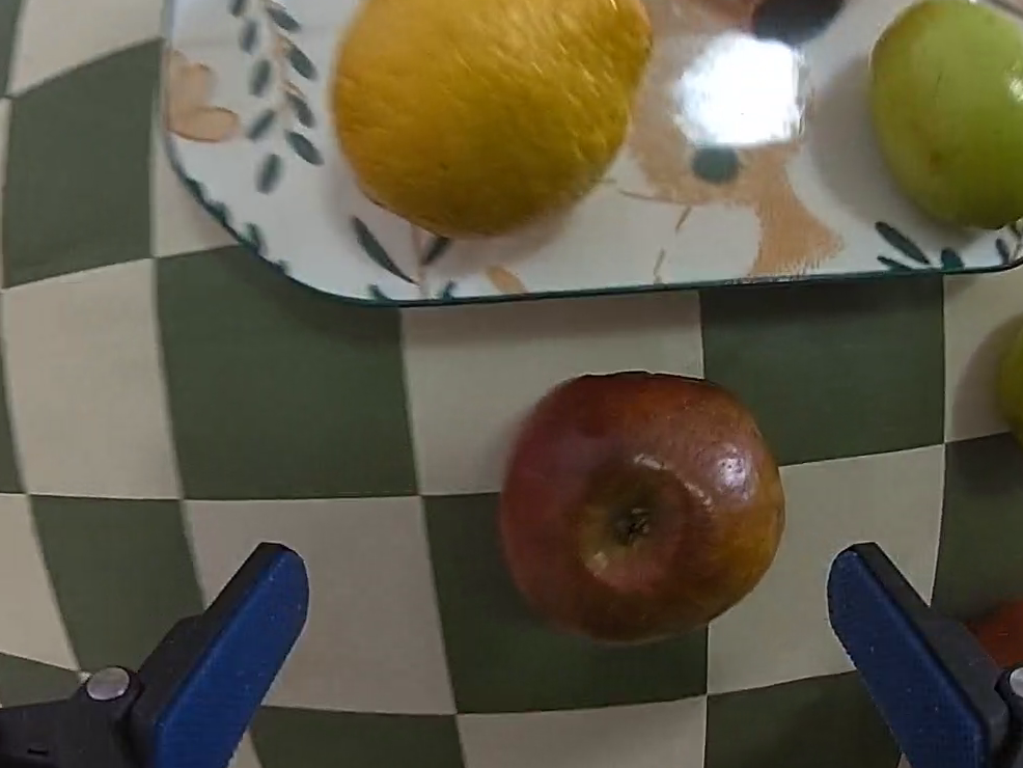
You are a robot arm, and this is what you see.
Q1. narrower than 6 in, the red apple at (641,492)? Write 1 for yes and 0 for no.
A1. 1

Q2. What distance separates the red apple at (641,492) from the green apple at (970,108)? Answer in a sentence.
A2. It comes to 4.3 in.

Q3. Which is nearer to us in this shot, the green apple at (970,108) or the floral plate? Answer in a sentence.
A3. The closer one is the green apple.

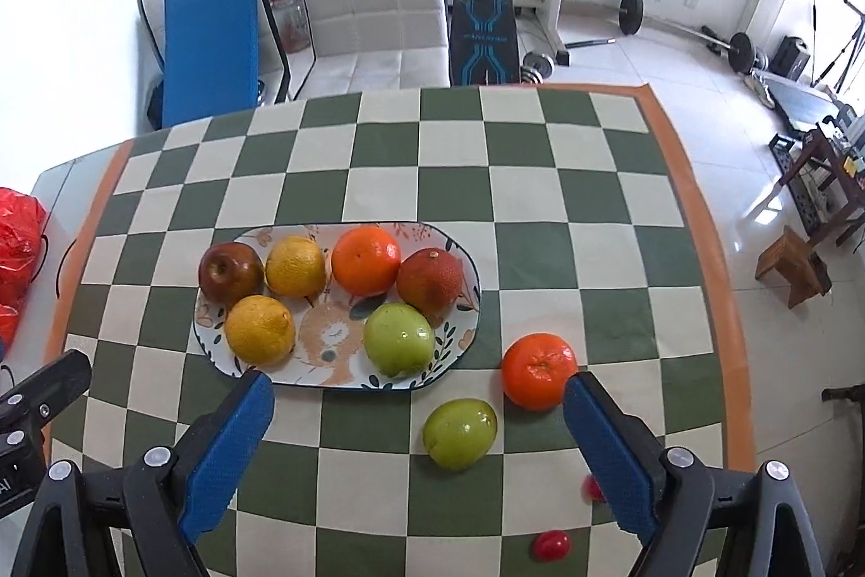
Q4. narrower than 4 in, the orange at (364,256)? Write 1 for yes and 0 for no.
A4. 1

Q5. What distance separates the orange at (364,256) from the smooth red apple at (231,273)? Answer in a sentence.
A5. It comes to 4.7 in.

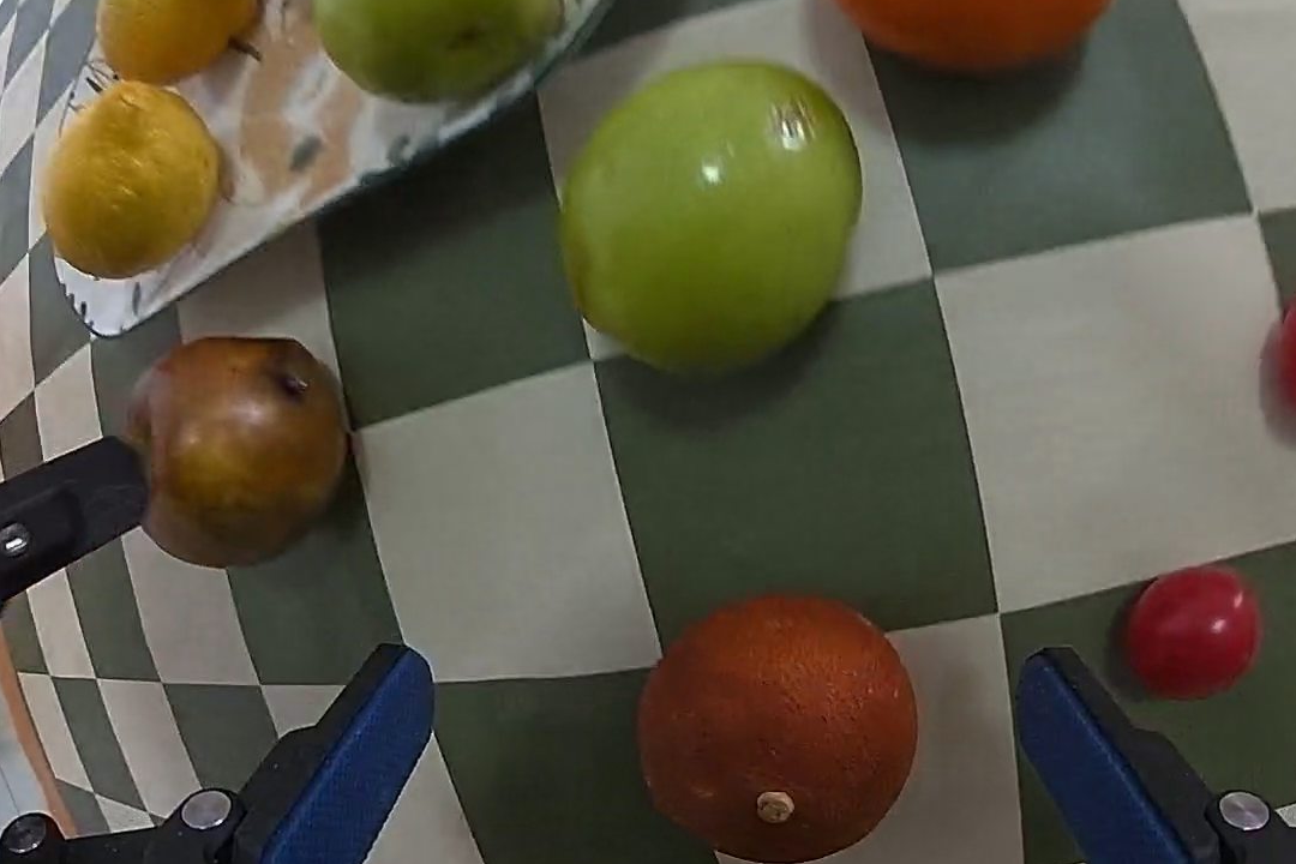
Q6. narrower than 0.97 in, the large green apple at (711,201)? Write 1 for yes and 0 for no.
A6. 0

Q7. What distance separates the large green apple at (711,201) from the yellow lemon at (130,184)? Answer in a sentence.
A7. It comes to 6.4 in.

